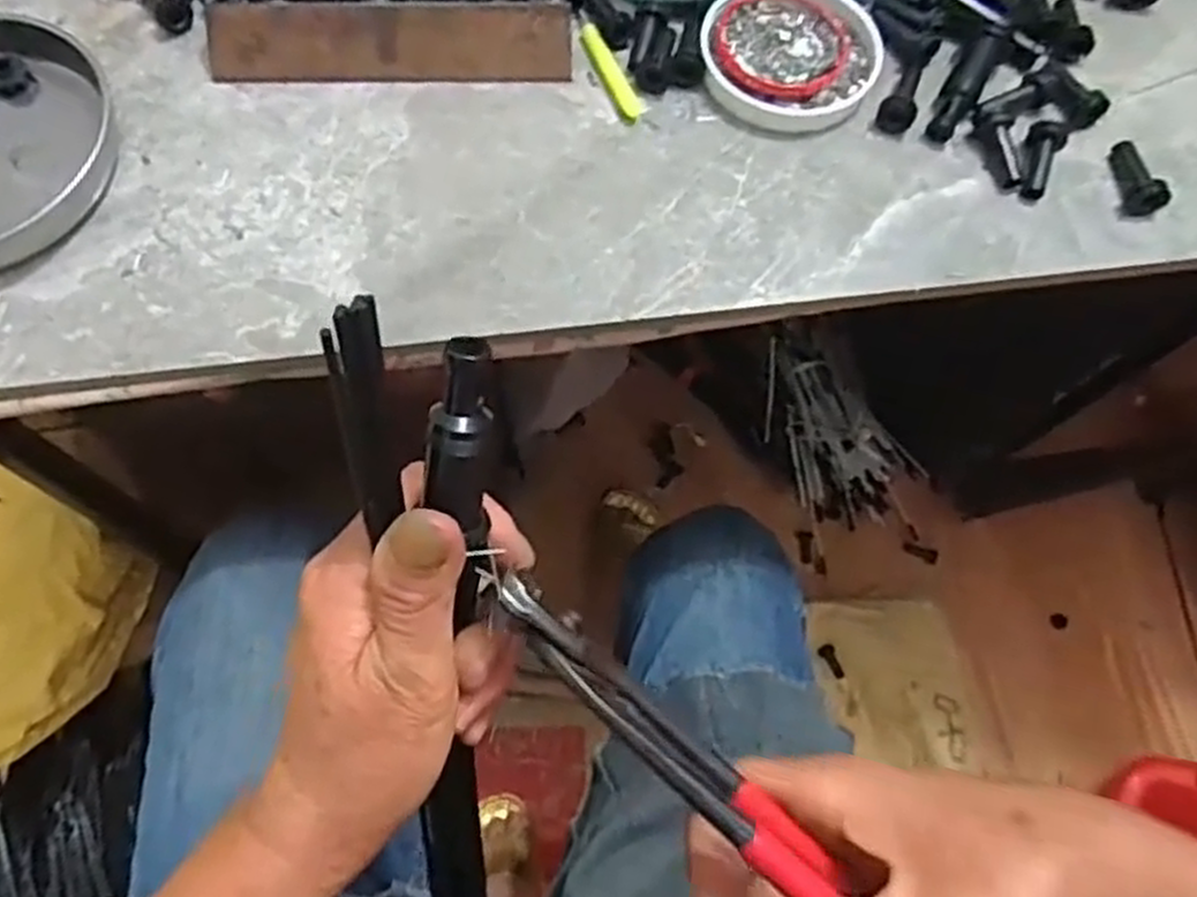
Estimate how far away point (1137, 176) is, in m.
0.427
